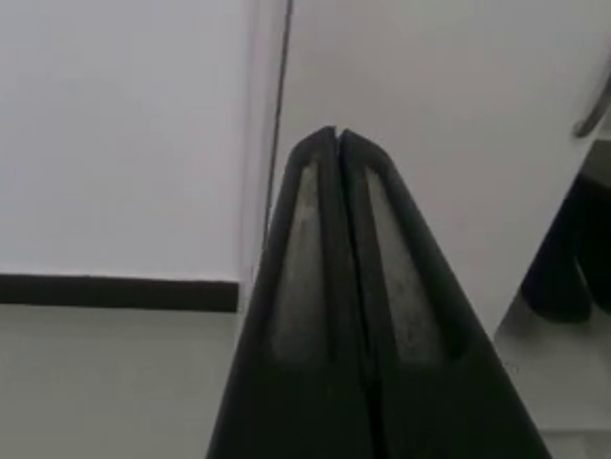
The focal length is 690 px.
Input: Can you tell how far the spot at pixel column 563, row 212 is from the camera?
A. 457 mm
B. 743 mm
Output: B
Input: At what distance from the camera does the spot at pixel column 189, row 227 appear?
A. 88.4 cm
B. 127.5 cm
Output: A
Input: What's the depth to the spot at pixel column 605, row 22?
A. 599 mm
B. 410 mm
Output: B
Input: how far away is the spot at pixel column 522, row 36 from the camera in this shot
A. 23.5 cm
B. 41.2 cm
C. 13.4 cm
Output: B
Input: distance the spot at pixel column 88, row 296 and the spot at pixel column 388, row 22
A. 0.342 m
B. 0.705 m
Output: B
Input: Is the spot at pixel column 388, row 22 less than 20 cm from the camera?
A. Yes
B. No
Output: B
